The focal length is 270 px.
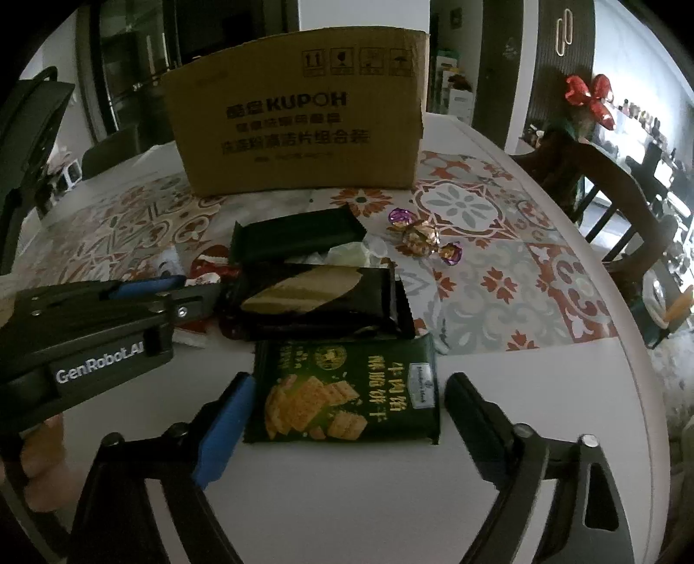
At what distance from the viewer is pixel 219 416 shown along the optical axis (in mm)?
77

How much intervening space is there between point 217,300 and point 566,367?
20.8cm

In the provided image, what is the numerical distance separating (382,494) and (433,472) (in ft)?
0.078

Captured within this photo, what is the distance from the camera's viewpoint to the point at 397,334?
128mm

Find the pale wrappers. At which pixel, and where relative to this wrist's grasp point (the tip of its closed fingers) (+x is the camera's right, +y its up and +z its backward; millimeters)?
(351, 254), offset (-1, 64, -34)

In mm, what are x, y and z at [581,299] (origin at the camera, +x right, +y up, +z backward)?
(176, -1, -149)

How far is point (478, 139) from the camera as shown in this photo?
367 mm

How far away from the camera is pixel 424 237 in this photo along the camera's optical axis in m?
0.163

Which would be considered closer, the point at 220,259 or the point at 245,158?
the point at 220,259

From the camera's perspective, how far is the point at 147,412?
0.350 feet

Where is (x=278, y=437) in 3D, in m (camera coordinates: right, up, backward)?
(-0.031, -0.058, -0.099)

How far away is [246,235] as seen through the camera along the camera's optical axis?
0.583ft

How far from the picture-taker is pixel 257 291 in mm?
135

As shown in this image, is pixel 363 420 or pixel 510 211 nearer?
pixel 363 420

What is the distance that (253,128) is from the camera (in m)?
0.183

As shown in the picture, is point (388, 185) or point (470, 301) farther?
point (388, 185)

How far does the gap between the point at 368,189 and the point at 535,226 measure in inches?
6.49

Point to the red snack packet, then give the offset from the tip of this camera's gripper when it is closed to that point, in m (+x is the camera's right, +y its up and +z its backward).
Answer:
[213,267], offset (-0.091, 0.057, -0.029)

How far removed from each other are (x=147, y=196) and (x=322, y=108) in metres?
0.293
